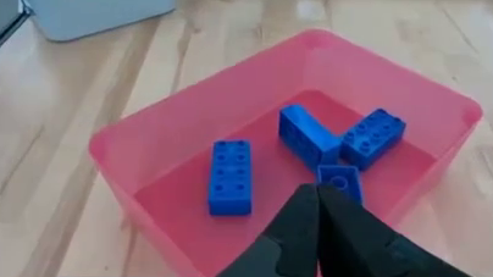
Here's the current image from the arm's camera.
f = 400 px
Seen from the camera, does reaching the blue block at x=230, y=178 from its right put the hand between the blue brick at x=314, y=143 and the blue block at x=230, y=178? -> Yes.
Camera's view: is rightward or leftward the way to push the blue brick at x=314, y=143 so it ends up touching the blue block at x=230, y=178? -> Leftward.
